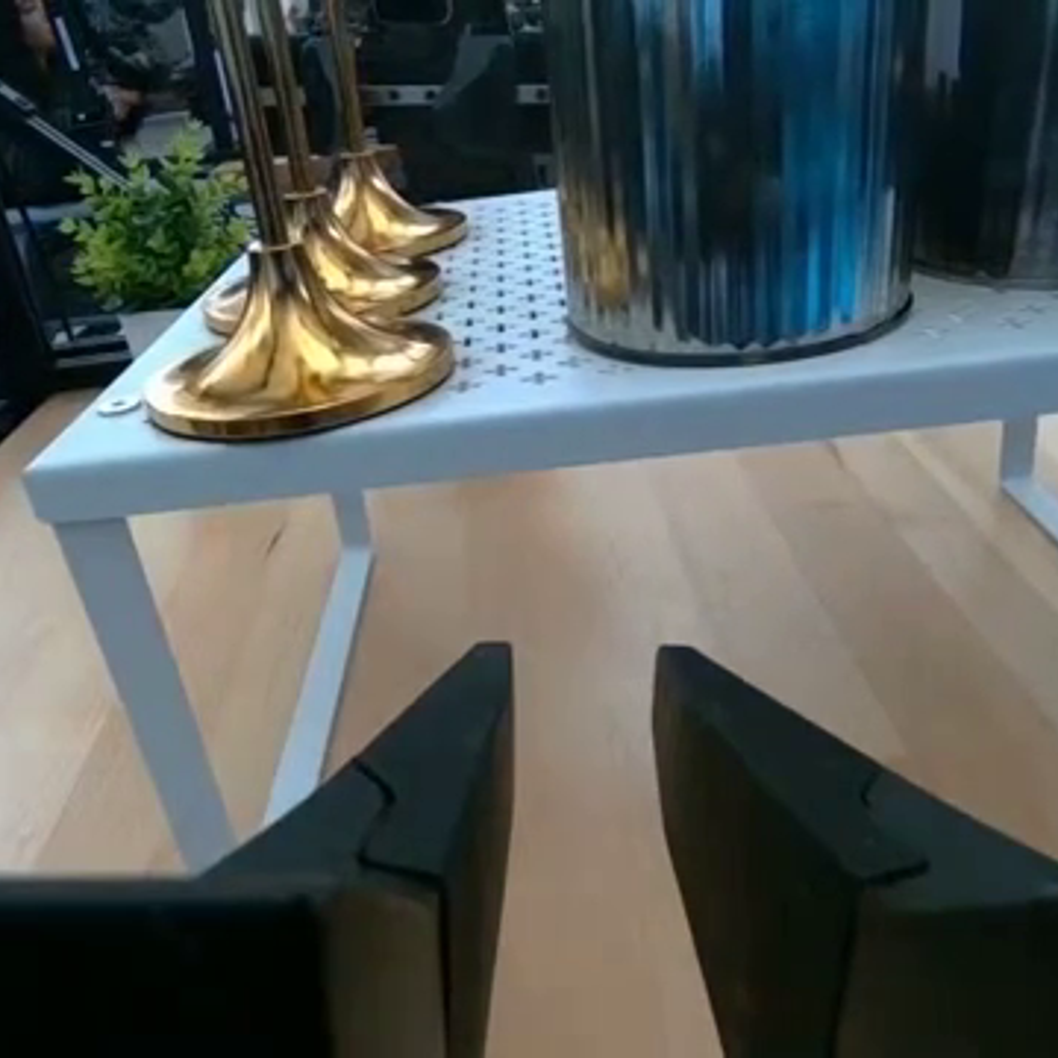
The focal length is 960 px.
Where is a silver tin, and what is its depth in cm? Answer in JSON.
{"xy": [733, 101], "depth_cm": 16.8}
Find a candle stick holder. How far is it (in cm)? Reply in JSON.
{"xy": [315, 368], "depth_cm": 18.6}
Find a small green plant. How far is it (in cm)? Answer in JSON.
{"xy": [160, 236], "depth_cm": 61.5}
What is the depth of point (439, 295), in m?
0.261
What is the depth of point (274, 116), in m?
0.212
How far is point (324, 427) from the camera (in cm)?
18.3
